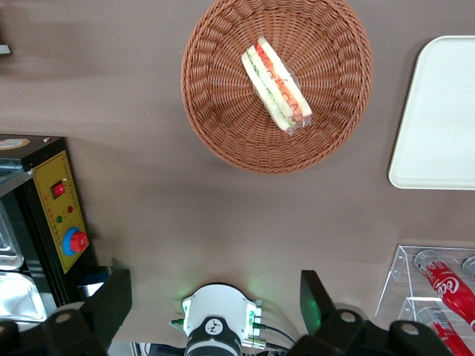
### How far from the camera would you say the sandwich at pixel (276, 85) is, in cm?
about 40.9 cm

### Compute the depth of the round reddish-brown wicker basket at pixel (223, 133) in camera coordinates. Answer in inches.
about 20.2 in

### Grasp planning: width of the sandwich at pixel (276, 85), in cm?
about 5.2 cm

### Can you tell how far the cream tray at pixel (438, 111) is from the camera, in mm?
about 500 mm

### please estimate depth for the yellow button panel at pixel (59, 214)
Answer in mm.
about 546 mm

